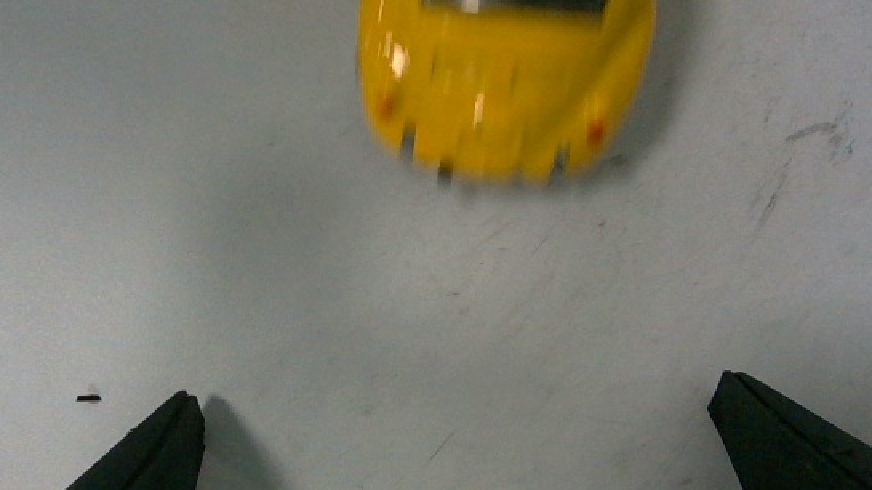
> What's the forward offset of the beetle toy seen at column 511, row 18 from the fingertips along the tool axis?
approximately 1.6 centimetres
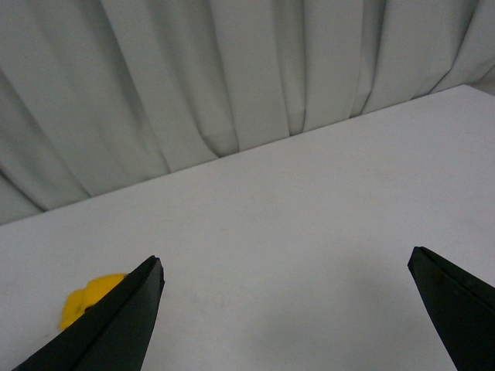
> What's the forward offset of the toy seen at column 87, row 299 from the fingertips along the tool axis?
approximately 15.0 centimetres
